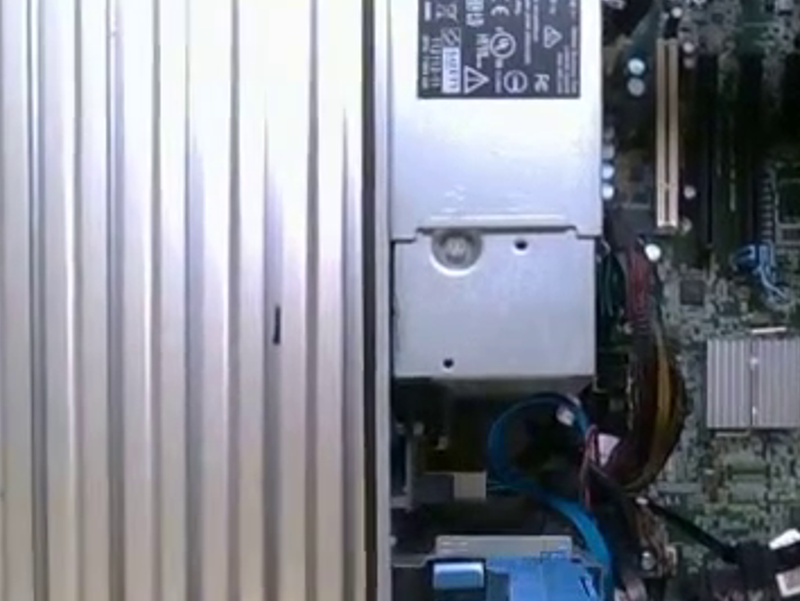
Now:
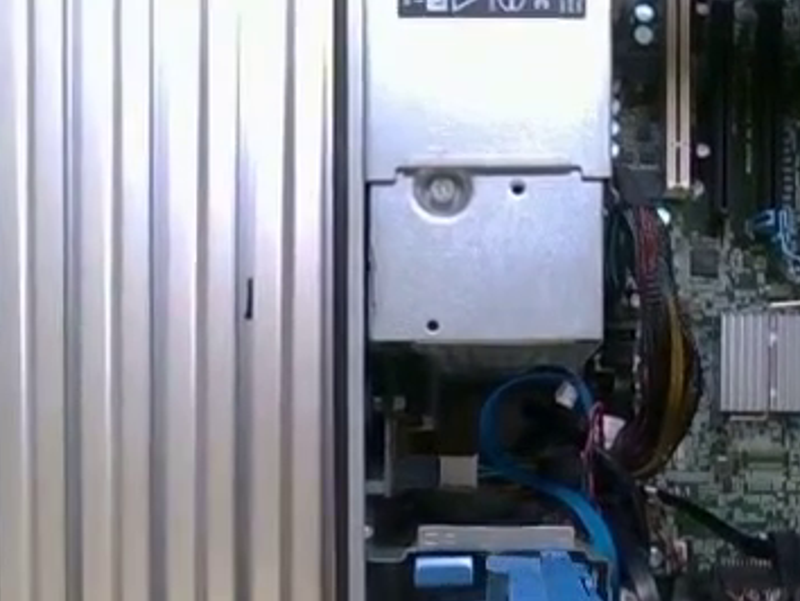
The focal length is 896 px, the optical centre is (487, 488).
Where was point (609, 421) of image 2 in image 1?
[604, 439]
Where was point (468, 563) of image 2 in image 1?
[479, 568]
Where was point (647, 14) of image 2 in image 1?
[639, 67]
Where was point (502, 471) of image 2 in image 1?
[509, 484]
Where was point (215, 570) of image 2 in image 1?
[247, 573]
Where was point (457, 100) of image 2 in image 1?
[469, 170]
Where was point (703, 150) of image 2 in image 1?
[690, 191]
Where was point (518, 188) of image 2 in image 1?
[521, 245]
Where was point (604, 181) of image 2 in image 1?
[596, 238]
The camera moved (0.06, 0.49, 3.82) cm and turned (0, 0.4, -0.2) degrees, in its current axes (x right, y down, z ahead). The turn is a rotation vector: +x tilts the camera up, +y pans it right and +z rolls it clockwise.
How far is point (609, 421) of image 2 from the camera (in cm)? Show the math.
Same point in image 1: (604, 439)
Lens distortion: small
With the camera's turn undone = (604, 439) rotated by (0, -0.4, 0.2) degrees = (598, 439)
Parallax in y = 439 - 421 = 18 px
Pixels from centre = 439 - 488 = -49 px
Depth = (focal length * move down - pixels from centre * move ahead) / parallax = (896 * 0.49 - (-49) * 3.82) / 18 = (439.04 - (-187.18)) / 18 = 626.22 / 18 = 34.8 cm
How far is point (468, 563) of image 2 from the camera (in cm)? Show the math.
Same point in image 1: (479, 568)
Lens distortion: small
With the camera's turn undone = (479, 568) rotated by (0, -0.4, 0.2) degrees = (472, 568)
Parallax in y = 568 - 563 = 5 px, too small to triangulate
Depth ~ 24.8 cm
